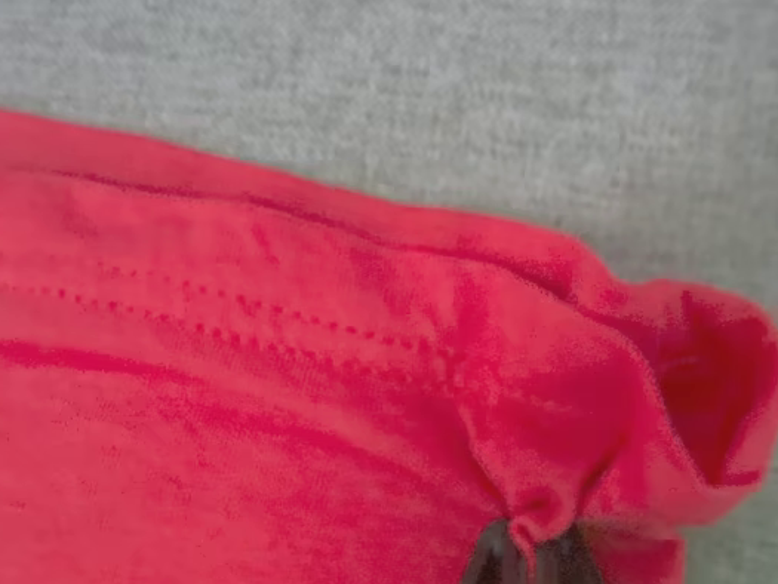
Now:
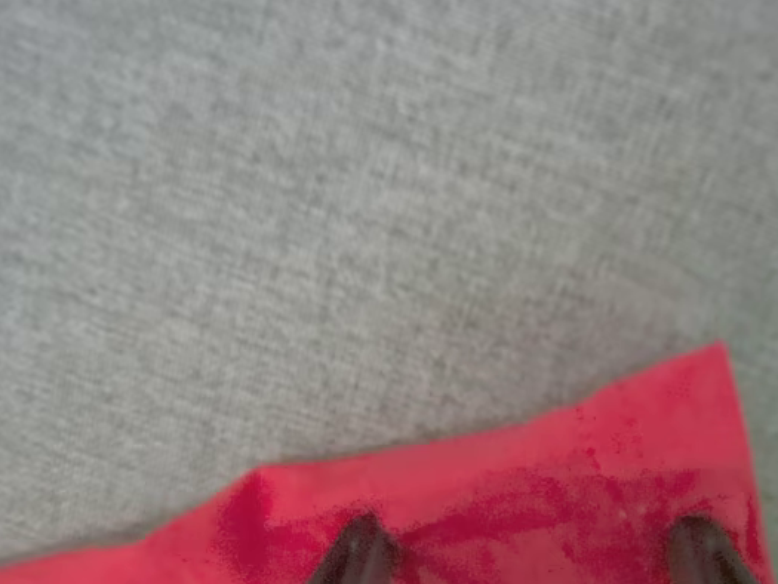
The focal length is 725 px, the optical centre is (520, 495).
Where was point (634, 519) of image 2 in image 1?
moved
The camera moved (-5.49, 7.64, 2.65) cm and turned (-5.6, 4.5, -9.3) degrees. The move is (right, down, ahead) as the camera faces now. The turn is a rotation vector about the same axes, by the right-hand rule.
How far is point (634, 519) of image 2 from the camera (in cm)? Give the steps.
Match in image 1: it moved, so can't triangulate
Depth by eye ≈ 9.5 cm
